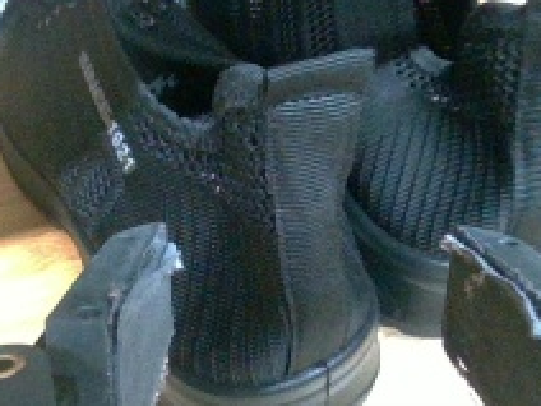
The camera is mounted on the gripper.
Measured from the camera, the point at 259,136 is 116 millimetres away.
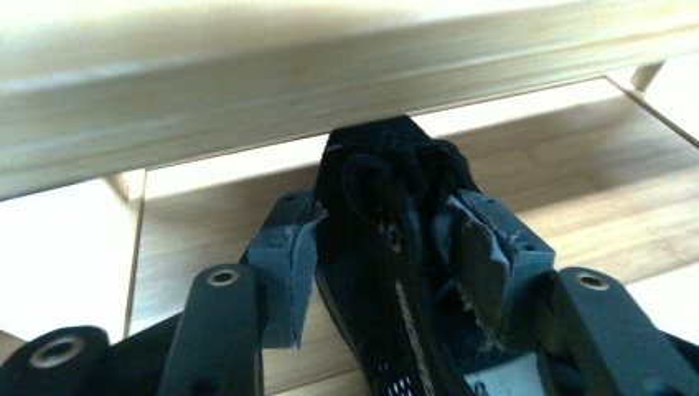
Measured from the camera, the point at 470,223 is 90 millimetres away.
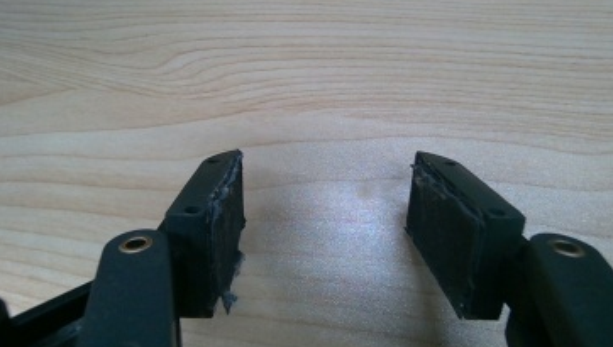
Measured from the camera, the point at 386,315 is 106 millimetres away.
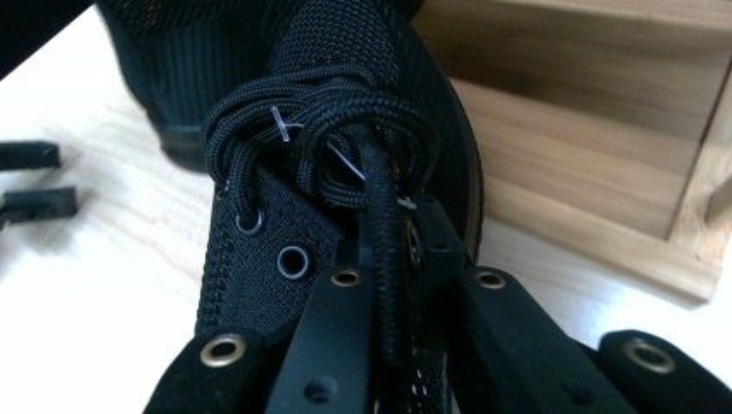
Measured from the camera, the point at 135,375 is 210 millimetres away.
